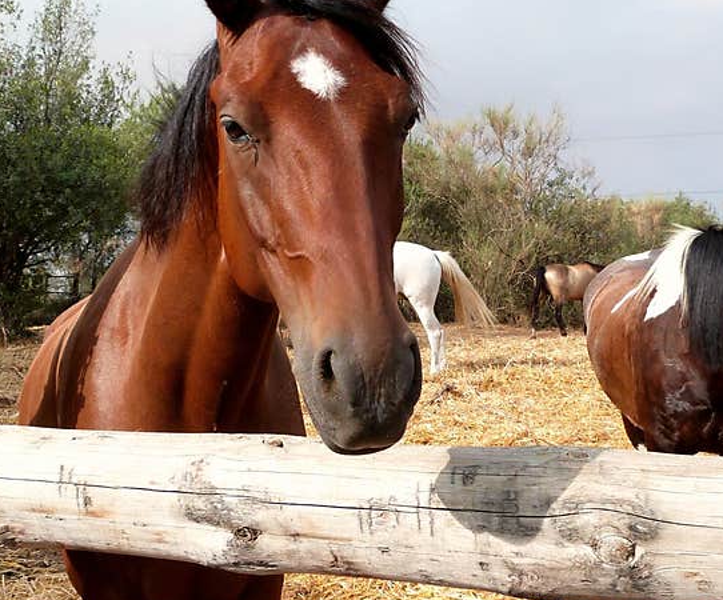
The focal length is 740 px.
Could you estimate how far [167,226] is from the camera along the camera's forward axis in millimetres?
1899

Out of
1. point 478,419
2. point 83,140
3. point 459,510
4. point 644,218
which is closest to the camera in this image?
point 459,510

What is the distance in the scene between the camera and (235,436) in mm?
1458

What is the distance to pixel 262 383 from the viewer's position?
2.10m

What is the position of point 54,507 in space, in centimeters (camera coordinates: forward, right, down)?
(150, -61, 41)

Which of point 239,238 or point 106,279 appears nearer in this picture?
point 239,238

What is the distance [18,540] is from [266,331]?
2.30 ft

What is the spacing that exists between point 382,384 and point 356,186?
0.39m

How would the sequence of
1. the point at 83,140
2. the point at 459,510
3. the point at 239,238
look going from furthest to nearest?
the point at 83,140 → the point at 239,238 → the point at 459,510

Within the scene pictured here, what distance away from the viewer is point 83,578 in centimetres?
193

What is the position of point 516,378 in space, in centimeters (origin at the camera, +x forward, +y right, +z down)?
(1092, 230, 115)

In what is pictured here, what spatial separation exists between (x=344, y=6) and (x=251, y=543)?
109cm

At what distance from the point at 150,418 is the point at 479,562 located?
38.6 inches

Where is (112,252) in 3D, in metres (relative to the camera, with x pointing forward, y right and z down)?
(17.24, -5.71, -1.09)

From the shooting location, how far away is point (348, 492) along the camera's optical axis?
1.29 meters

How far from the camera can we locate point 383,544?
1.26 meters

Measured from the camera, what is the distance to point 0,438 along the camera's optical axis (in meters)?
1.59

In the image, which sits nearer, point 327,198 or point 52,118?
point 327,198

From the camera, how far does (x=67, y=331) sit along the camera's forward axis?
2.59 meters

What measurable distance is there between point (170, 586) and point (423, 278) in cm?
1093

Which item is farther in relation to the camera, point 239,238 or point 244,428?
point 244,428

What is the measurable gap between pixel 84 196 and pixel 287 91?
15.3 meters

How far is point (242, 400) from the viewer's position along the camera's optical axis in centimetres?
192
